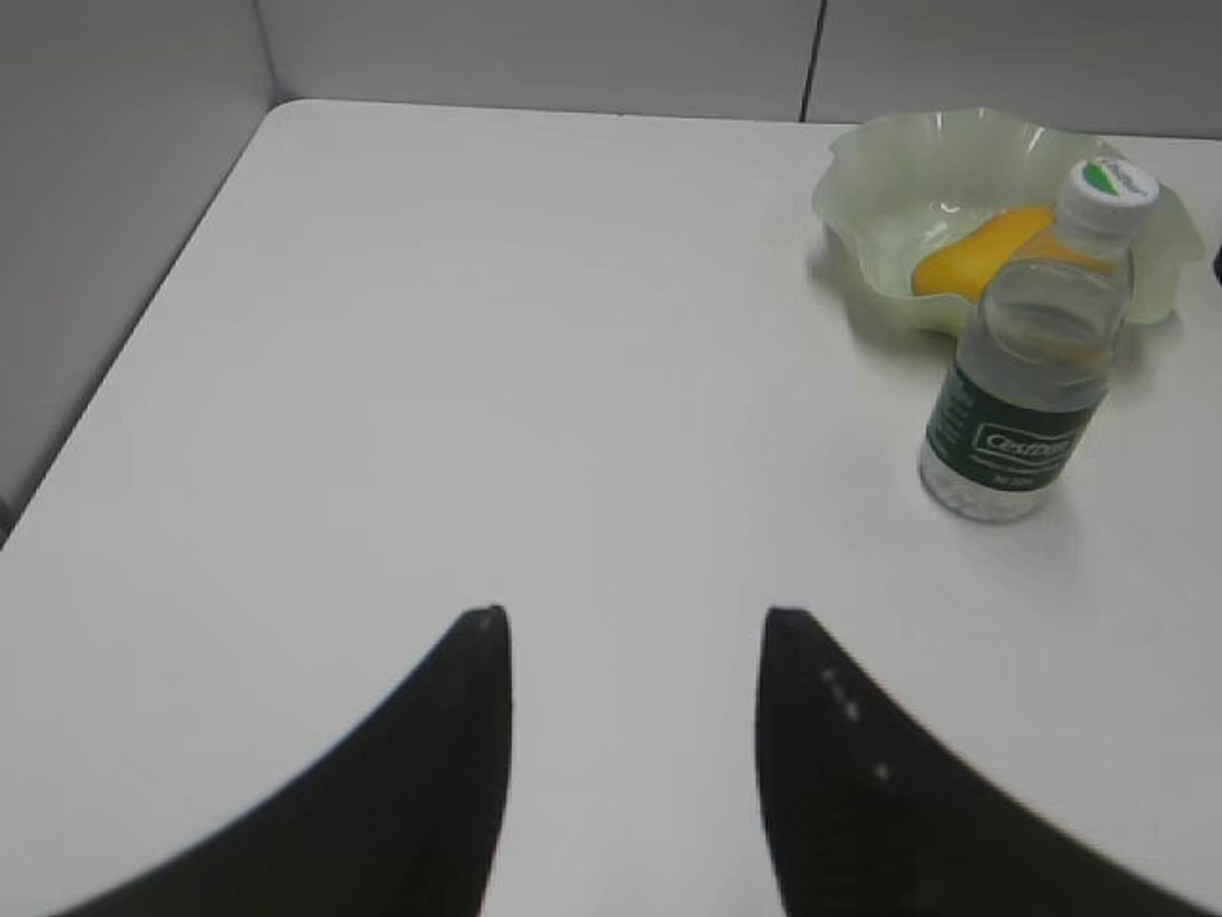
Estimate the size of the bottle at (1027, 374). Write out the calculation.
Actual span ≈ 16.9 cm
Opposite edges: (956, 512), (1135, 168)
Span in pixels = √((1135 - 956)² + (512 - 168)²) = 388 px
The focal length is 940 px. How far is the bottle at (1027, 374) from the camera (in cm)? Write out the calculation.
Distance from the camera = focal length × actual span / span in pixels = 940 × 16.9 / 388 = 40.9 cm
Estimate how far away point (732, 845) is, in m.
0.341
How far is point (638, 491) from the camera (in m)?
0.453
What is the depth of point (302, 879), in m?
0.064
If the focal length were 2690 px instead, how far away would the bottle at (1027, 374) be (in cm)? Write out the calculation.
Distance from the camera = focal length × actual span / span in pixels = 2690 × 16.9 / 388 = 117.2 cm
